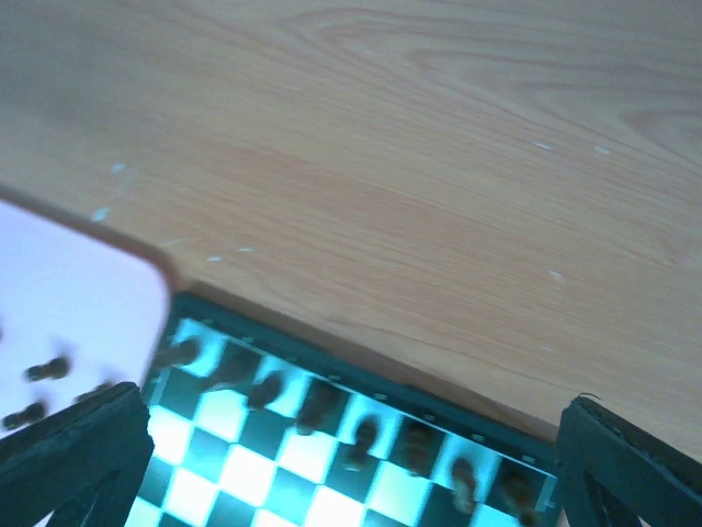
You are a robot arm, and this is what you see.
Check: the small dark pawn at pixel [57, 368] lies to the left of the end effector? yes
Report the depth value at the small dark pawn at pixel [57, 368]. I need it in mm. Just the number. 315
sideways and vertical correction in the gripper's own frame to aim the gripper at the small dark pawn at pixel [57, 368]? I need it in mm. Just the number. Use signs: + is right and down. [-222, 135]
